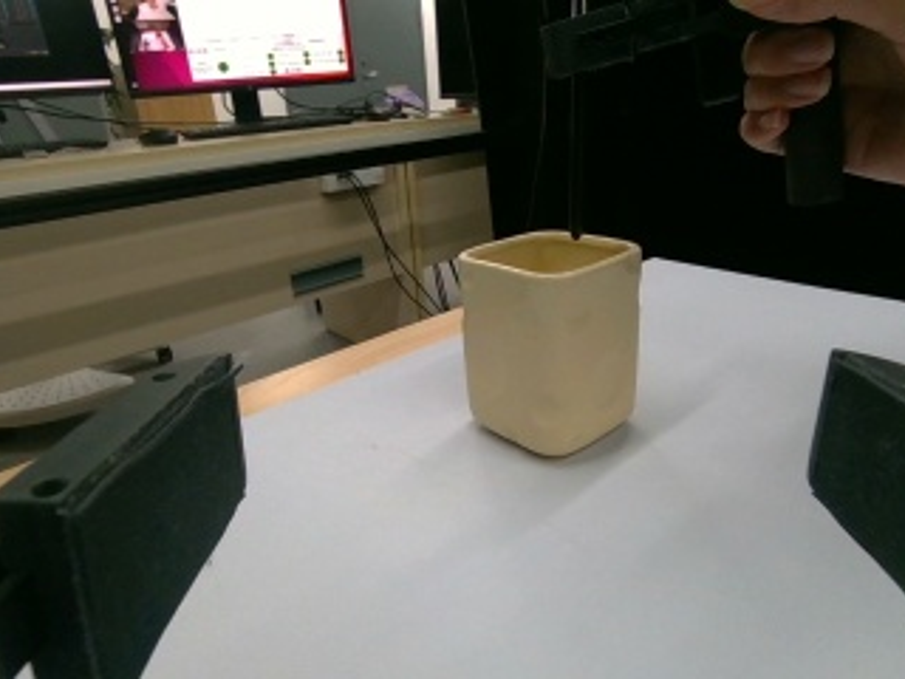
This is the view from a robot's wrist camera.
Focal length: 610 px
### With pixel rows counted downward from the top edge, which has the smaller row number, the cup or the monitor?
the monitor

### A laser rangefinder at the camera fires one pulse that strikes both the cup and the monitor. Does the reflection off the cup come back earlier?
yes

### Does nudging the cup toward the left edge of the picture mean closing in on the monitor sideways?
yes

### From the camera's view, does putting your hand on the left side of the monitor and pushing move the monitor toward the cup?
yes

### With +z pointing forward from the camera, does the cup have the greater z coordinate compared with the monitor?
no

